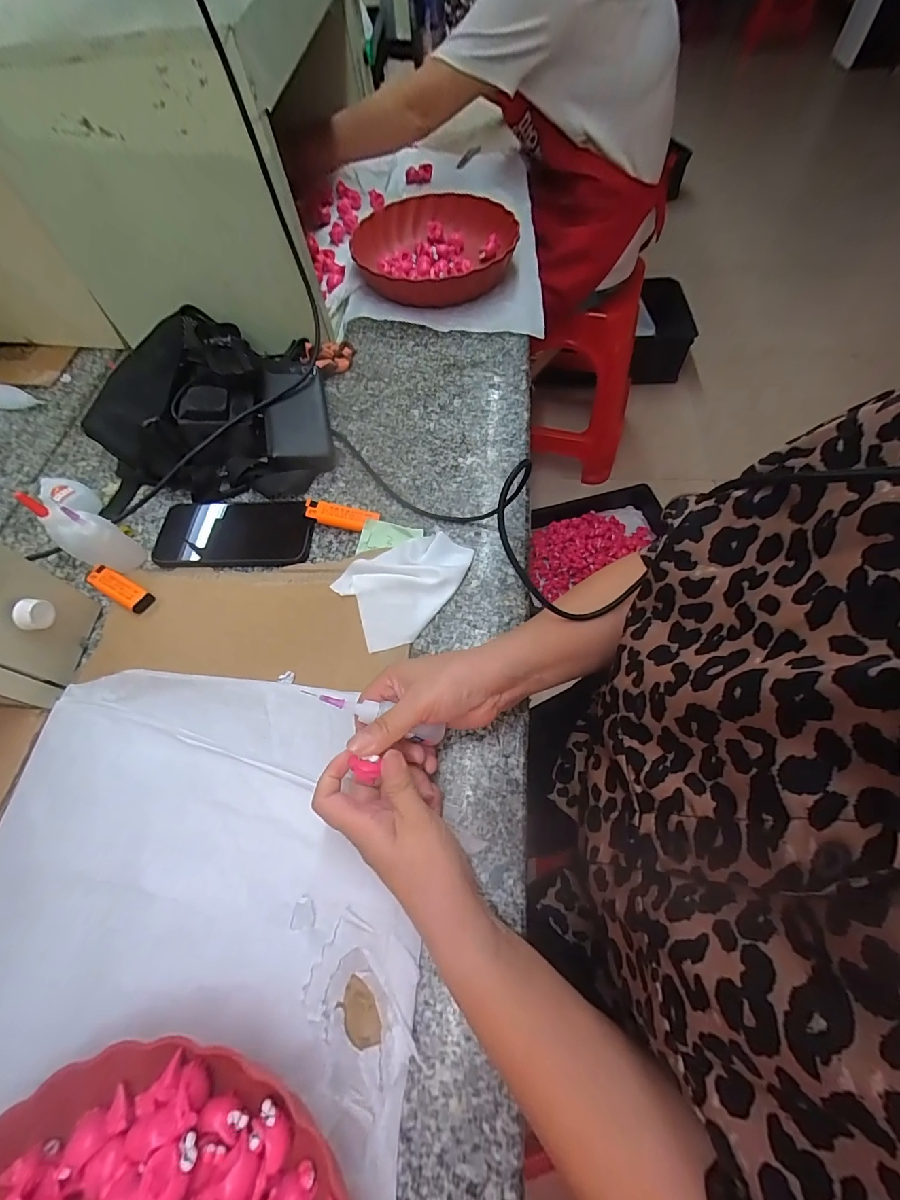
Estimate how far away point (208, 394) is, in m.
0.51
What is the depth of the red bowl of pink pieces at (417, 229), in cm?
71.6
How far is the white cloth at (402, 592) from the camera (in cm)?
44.2
